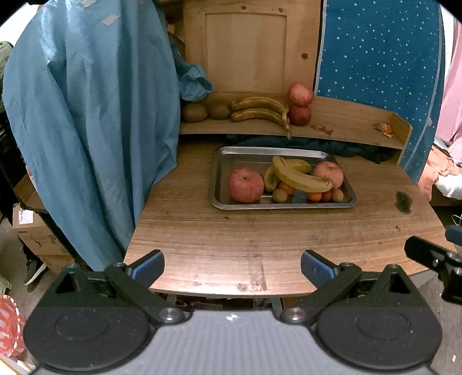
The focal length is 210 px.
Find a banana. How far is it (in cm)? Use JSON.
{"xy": [305, 183], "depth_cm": 36.5}
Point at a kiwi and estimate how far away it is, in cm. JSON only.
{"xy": [195, 112], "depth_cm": 49.1}
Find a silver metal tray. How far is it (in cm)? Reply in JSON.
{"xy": [230, 158], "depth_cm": 49.0}
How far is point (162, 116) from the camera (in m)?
0.424
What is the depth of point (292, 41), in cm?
41.7
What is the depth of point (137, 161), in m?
0.349
